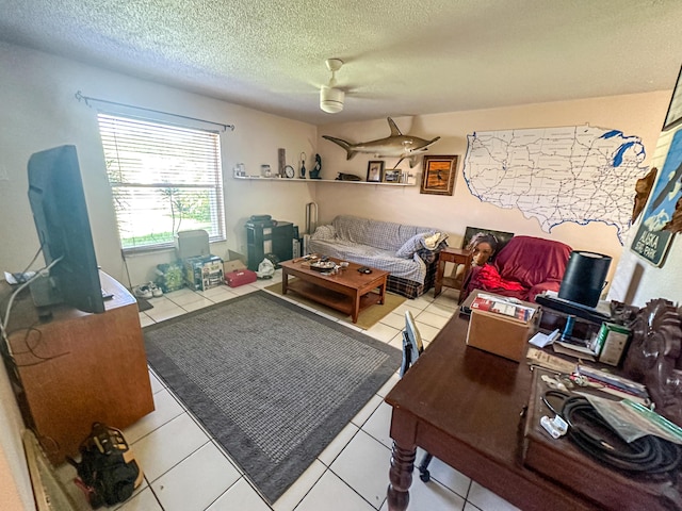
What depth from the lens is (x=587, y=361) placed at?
1.06 metres

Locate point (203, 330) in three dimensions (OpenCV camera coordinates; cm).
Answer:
(-130, 71, 255)

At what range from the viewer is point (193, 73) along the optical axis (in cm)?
260

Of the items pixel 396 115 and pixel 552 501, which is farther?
pixel 396 115

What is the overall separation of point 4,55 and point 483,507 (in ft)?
14.5

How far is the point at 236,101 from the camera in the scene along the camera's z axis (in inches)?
140

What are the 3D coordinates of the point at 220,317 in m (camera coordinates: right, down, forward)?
(-1.25, 0.64, 2.79)

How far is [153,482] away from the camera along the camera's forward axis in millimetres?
1299

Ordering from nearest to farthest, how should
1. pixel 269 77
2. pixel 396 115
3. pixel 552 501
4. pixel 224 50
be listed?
1. pixel 552 501
2. pixel 224 50
3. pixel 269 77
4. pixel 396 115

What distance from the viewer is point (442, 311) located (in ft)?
10.3

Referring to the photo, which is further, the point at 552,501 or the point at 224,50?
the point at 224,50

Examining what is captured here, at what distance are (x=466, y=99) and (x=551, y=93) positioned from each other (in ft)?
2.56

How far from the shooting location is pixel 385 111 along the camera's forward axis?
3723mm

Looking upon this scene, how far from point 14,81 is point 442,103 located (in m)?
4.05

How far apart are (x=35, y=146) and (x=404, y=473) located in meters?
3.68

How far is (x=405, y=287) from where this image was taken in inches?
138

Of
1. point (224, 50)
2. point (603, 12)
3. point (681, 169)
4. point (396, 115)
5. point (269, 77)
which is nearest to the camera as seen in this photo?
point (681, 169)

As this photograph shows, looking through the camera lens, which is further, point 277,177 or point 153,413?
point 277,177

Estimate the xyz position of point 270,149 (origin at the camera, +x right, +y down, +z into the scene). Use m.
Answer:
(-1.12, -1.68, 4.29)

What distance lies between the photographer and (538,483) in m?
0.64

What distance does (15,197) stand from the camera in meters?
2.32

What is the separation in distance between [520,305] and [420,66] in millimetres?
2027

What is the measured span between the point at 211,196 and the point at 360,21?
292cm
